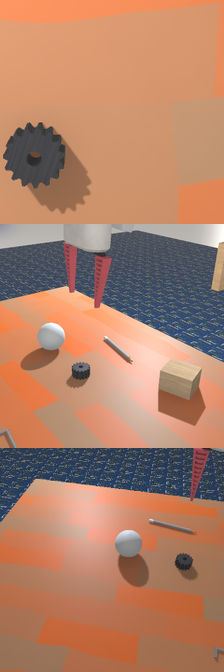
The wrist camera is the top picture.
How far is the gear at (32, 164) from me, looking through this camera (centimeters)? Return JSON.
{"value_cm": 29.0}
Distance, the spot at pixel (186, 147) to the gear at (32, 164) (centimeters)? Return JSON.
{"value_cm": 10.3}
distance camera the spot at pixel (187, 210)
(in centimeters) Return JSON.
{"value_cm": 32.3}
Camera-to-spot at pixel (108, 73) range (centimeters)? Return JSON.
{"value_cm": 30.2}
